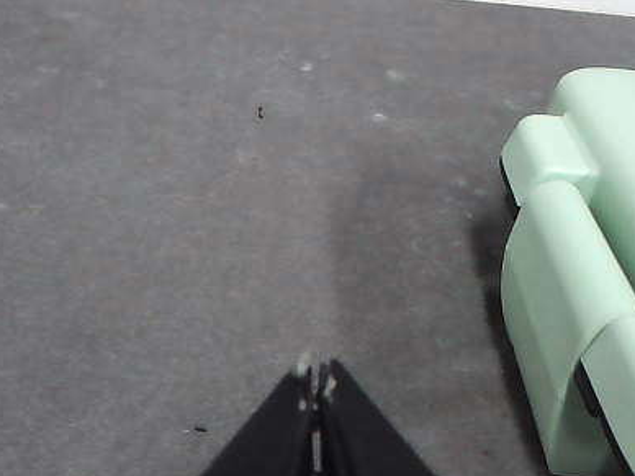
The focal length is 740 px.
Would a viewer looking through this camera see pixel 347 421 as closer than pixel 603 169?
Yes

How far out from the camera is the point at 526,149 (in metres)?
0.293

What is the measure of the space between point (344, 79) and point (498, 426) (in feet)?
0.991

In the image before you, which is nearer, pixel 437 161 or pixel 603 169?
pixel 603 169

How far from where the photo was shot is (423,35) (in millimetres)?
602

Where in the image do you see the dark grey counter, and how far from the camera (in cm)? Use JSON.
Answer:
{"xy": [77, 192], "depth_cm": 36.5}

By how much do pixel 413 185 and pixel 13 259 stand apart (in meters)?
0.205

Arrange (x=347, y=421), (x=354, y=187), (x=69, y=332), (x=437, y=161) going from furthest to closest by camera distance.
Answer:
(x=437, y=161)
(x=354, y=187)
(x=69, y=332)
(x=347, y=421)

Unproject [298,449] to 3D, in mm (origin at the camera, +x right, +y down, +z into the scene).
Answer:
(-2, 27, 95)

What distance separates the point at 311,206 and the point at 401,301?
0.079 metres

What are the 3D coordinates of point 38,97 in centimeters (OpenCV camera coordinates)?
(-16.6, -8.4, 44.1)

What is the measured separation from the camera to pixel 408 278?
13.29 inches

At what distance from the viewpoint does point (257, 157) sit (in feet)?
1.346

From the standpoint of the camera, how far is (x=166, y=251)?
33.5 cm

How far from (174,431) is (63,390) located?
0.143 feet

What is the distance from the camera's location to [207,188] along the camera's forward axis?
38.0 centimetres

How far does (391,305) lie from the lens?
32.2cm

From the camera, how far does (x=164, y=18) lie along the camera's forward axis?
1.866ft
